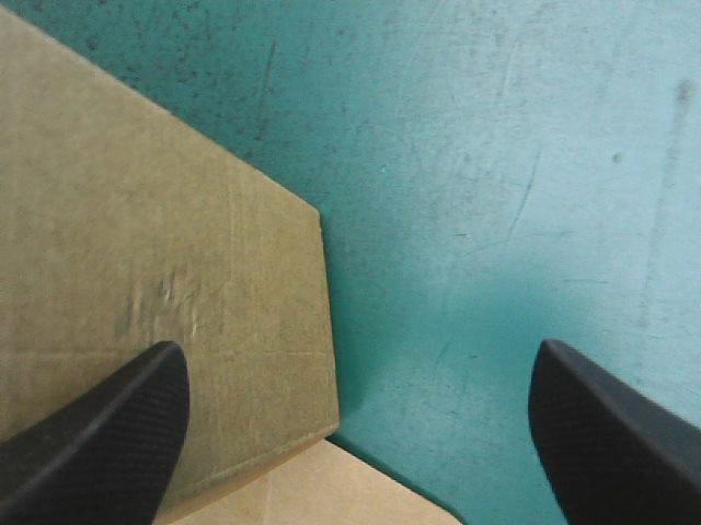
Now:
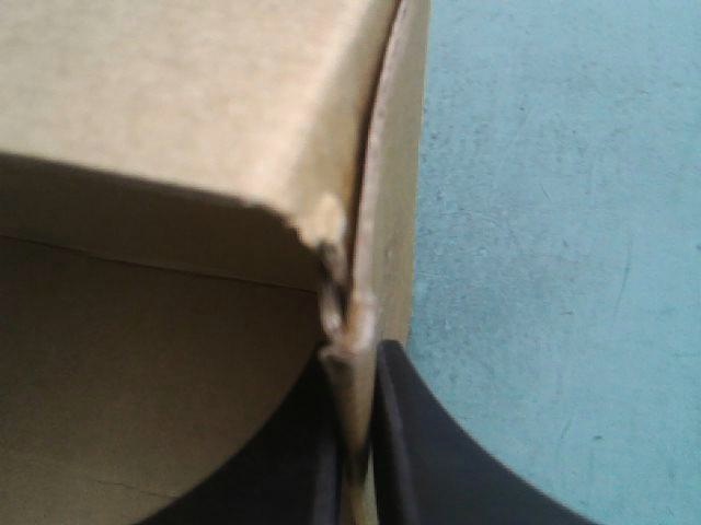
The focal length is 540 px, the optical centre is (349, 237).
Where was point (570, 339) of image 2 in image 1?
[459, 262]
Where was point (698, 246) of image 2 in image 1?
[614, 156]
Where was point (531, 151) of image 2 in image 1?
[444, 46]
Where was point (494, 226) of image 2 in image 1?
[397, 143]
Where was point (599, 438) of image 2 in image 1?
[475, 357]
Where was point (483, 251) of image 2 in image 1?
[384, 171]
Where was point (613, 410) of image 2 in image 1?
[492, 330]
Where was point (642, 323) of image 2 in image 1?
[534, 244]
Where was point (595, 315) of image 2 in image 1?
[487, 237]
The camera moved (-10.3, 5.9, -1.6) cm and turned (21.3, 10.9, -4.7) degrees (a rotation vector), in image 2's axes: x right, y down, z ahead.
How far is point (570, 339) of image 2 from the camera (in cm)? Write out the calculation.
Match in image 1: (459, 262)
Lens distortion: small
With the camera's turn undone = (459, 262) rotated by (-21.3, -10.9, 4.7) degrees = (348, 480)
Parallax in x = 348 - 570 = -222 px
Pixels from centre = 348 - 349 = -1 px
Depth = (focal length * move right - pixels from centre * move ahead) / parallax = (540 * (-10.3) - (-1) * (-1.6)) / (-222) = (-5562 - 1.6) / (-222) = -5563.6 / (-222) = 25.1 cm
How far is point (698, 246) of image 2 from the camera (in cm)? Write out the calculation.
Match in image 1: (614, 156)
Lens distortion: small
With the camera's turn undone = (614, 156) rotated by (-21.3, -10.9, 4.7) degrees = (497, 375)
Parallax in x = 497 - 698 = -201 px
Pixels from centre = 497 - 349 = 148 px
Depth = (focal length * move right - pixels from centre * move ahead) / parallax = (540 * (-10.3) - 148 * (-1.6)) / (-201) = (-5562 - (-236.8)) / (-201) = -5325.2 / (-201) = 26.5 cm
